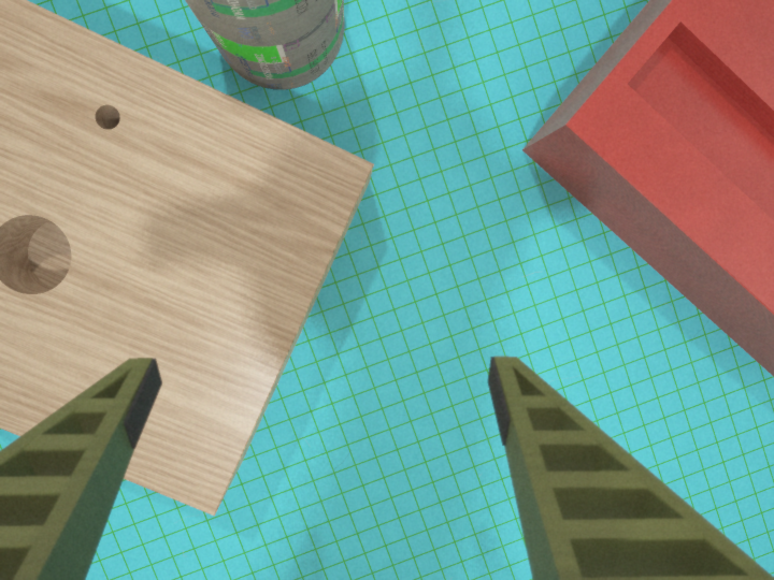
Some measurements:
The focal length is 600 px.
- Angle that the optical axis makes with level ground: 85 deg
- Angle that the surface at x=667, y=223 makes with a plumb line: 1 deg
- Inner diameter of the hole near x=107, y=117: 1.0 cm
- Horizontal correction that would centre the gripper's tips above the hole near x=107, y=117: 12.2 cm
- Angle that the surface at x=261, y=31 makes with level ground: 90 deg
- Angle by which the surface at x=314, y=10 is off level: 90 deg
